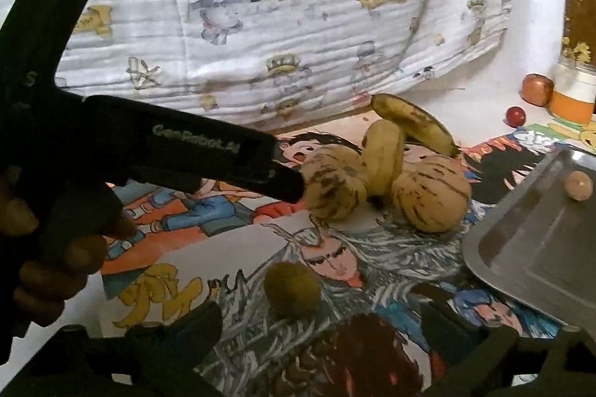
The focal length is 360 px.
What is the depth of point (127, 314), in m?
0.176
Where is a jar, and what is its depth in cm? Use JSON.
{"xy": [574, 90], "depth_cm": 45.4}
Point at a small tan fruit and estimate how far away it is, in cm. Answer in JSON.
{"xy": [577, 185], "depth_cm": 26.9}
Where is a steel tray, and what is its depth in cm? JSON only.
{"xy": [574, 282], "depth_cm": 19.4}
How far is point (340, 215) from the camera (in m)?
0.245
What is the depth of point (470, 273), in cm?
20.8
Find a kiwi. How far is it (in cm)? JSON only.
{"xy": [292, 290], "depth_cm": 17.2}
